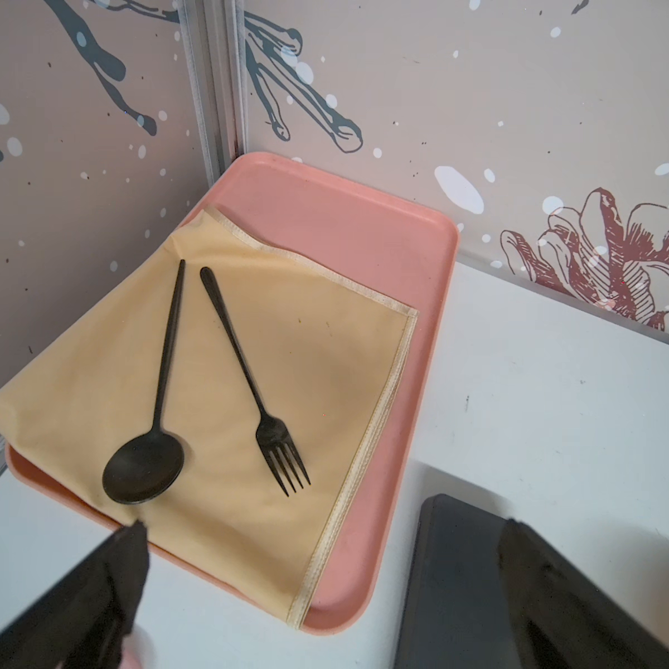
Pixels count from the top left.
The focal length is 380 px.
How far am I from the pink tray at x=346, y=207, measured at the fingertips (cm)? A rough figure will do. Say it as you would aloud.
thirty-eight centimetres
